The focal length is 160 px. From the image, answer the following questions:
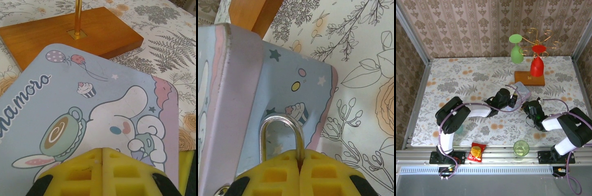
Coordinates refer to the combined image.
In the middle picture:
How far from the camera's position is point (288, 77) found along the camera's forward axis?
0.084m

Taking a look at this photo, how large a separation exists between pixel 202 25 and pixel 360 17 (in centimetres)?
47.9

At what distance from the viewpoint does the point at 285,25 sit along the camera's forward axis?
165 millimetres

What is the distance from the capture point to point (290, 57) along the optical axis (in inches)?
3.34

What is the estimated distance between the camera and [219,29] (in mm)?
68

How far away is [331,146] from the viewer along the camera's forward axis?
0.109m

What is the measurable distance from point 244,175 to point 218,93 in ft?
0.115

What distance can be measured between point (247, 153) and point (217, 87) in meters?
0.038

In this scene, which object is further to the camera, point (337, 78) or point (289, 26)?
point (289, 26)

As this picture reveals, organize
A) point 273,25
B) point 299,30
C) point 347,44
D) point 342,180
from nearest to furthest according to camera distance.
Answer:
1. point 342,180
2. point 347,44
3. point 299,30
4. point 273,25

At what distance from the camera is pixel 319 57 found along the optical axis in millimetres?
125

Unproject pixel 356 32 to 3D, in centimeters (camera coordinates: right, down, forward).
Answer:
(3.9, -4.2, 10.2)

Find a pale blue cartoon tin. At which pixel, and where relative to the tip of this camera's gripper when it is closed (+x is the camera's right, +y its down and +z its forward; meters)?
(289, 77), offset (-0.006, -0.046, -0.009)

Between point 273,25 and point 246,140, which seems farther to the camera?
point 273,25

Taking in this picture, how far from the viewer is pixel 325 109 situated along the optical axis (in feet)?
0.362

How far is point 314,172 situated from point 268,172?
0.021 meters

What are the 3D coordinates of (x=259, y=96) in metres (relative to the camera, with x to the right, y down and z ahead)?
(-0.017, -0.001, 0.077)

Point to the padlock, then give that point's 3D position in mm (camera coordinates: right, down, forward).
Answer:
[281, 117], at (-7, 10, 79)

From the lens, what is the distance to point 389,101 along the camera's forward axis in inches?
3.28
